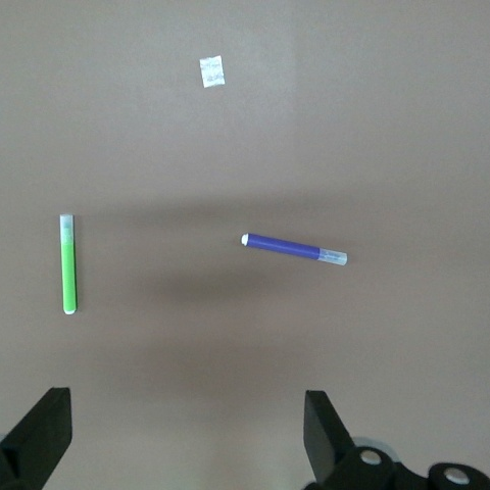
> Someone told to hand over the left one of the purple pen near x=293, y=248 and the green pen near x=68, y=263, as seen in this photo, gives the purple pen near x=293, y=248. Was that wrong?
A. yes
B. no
A
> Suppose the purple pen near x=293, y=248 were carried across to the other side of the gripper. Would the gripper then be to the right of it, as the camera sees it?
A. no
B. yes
B
